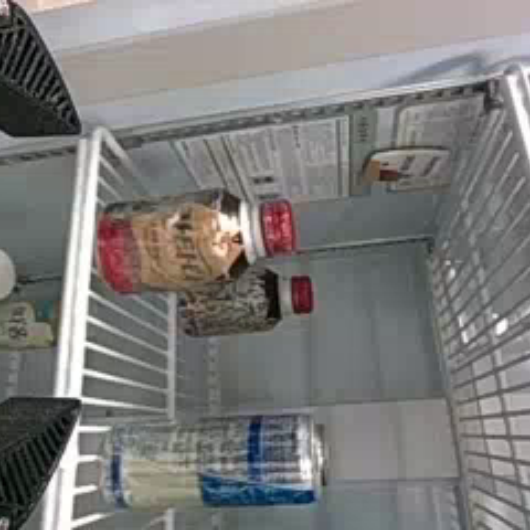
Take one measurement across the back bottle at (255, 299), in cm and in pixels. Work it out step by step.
Real size ≈ 12.7 cm
Edges: (180, 307), (312, 294)
Size in pixels = sqrt((312 - 180)^2 + (307 - 294)^2) = 133 px
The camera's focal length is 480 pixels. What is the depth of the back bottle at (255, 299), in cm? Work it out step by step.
Distance from the camera = focal length * real size / size in pixels = 480 * 12.7 / 133 = 45.8 cm
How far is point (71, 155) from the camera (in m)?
0.39
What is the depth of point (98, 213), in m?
0.35
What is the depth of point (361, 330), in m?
0.60
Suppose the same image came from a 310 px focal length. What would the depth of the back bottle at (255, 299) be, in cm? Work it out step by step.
Distance from the camera = focal length * real size / size in pixels = 310 * 12.7 / 133 = 29.6 cm
